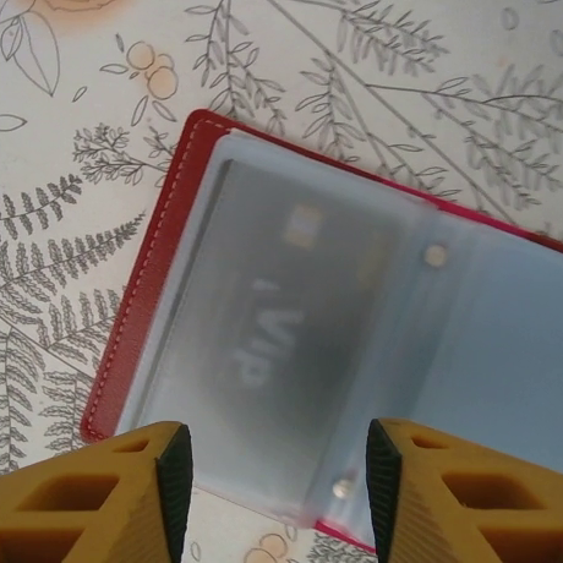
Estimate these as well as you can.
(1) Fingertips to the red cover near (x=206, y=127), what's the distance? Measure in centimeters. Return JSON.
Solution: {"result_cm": 8.7}
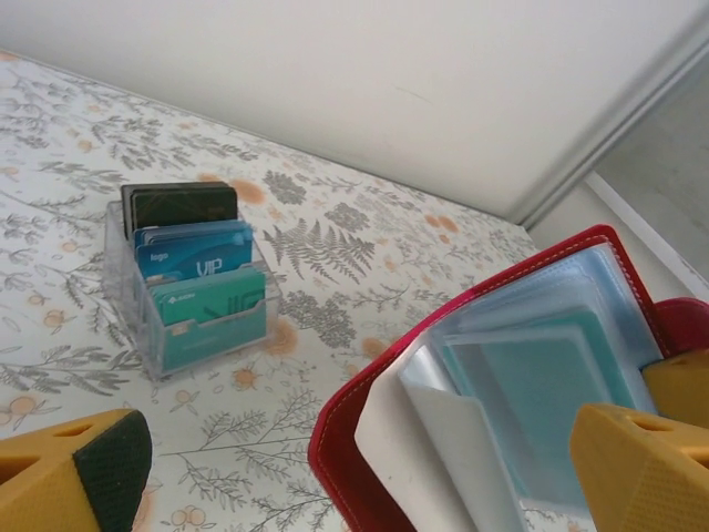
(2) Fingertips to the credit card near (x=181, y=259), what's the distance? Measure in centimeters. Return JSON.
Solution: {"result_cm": 25.4}
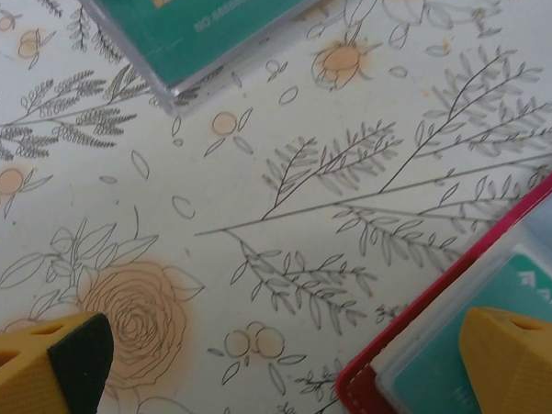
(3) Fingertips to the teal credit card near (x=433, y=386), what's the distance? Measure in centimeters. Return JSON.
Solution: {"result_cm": 4.5}
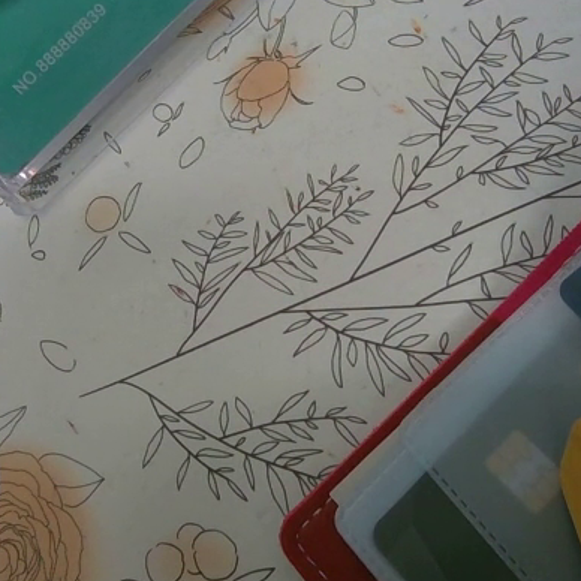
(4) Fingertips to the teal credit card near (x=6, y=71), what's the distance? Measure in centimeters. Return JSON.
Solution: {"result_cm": 9.7}
